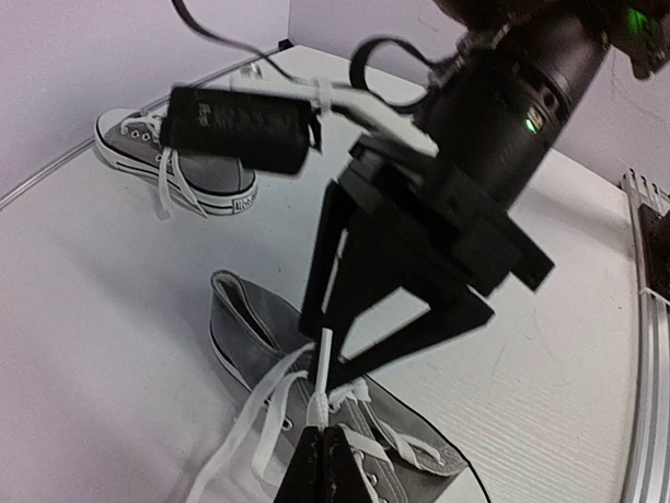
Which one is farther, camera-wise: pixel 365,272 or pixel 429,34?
pixel 429,34
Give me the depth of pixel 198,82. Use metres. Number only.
0.580
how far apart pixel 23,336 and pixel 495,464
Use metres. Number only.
0.401
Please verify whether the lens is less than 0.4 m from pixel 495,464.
Yes
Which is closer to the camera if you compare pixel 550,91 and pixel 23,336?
pixel 550,91
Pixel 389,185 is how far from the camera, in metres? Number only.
0.136
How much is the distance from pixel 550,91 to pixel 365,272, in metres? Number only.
0.101
